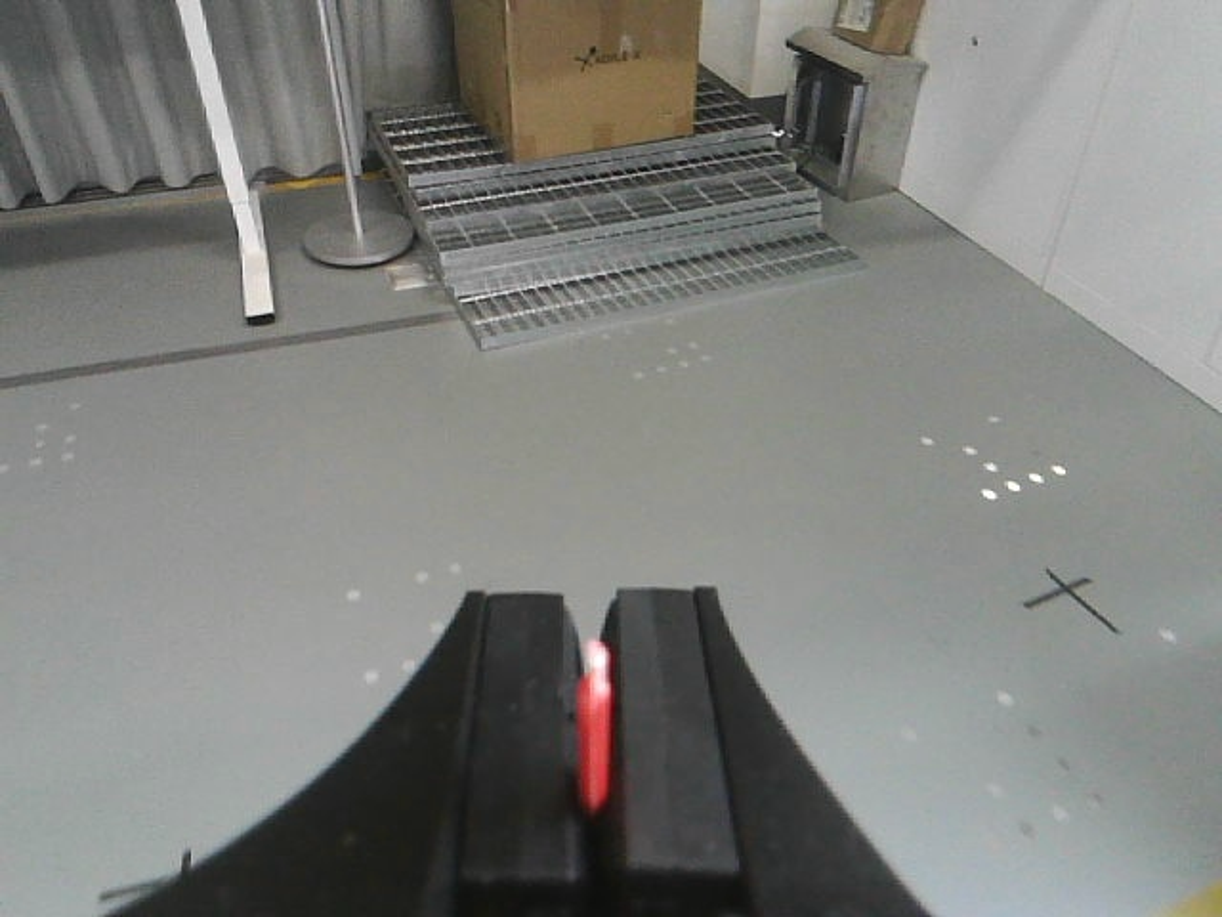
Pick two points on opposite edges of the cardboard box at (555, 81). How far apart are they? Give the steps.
True size ≈ 60.4 cm
Endpoints: (461, 81), (695, 81)
Apparent size = 695 − 461 = 234 px
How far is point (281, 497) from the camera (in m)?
1.629
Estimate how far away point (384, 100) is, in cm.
267.1
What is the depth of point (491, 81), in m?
2.237
